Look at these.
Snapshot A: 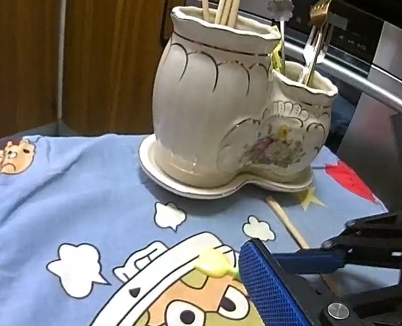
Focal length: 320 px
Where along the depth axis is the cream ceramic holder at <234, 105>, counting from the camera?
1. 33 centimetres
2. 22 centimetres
2.

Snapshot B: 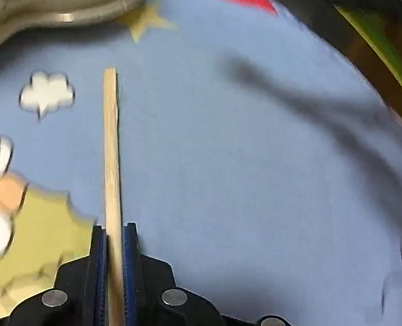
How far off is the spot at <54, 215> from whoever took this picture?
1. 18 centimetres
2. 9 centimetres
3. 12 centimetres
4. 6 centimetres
3.

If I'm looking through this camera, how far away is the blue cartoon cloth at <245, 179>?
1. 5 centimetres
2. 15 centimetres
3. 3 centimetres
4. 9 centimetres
2.

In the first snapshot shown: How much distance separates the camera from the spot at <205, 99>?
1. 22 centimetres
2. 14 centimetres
1.

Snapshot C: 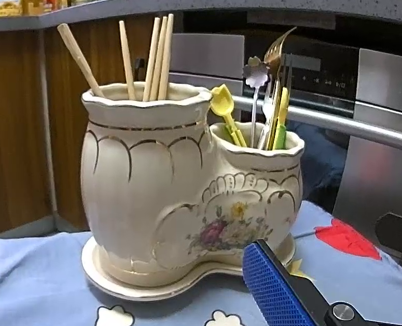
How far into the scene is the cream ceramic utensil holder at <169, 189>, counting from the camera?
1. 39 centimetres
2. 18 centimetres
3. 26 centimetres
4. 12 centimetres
2.

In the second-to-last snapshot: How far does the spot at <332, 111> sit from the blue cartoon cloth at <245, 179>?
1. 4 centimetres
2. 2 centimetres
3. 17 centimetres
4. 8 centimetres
4.

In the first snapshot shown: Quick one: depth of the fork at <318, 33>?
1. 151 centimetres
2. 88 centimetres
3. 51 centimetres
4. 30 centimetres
4.

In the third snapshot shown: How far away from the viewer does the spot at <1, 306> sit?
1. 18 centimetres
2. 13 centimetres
1.

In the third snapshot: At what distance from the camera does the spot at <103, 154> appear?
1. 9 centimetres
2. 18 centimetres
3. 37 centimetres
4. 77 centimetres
2.

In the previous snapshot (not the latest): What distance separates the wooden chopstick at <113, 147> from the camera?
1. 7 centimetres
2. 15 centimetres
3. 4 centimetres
2.

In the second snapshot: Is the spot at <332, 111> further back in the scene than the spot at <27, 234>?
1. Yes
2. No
1.

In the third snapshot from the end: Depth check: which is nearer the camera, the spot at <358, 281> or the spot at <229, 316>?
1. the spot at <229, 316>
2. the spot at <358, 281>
1.

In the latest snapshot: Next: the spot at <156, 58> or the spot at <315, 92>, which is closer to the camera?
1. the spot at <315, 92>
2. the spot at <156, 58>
2.

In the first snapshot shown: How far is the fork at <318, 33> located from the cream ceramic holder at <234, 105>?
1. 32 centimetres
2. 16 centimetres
2.

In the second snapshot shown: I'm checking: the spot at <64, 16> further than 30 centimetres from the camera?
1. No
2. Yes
1.

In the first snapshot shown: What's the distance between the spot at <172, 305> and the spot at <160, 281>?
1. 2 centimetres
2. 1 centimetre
1.

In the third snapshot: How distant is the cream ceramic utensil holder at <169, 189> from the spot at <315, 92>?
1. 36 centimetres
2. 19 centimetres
1.

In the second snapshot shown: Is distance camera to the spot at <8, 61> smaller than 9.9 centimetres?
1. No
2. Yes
1.

